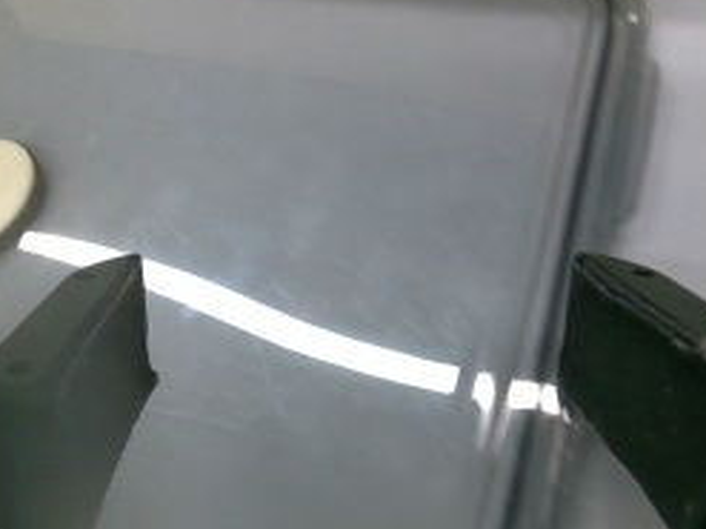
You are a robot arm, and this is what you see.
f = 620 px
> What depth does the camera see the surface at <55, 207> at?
Depth: 6.1 in.
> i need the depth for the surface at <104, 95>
The depth is 6.7 in.
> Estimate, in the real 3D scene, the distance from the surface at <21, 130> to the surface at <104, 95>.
About 1.0 in apart.
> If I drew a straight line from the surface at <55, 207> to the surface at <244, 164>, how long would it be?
Roughly 2.0 in in a straight line.
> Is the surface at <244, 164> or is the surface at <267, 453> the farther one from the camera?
The surface at <244, 164>, it's more distant.
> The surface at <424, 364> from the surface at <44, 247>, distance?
They're about 3.9 in apart.
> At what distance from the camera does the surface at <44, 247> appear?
5.9 in or so.
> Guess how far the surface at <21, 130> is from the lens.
That's 6.7 in.
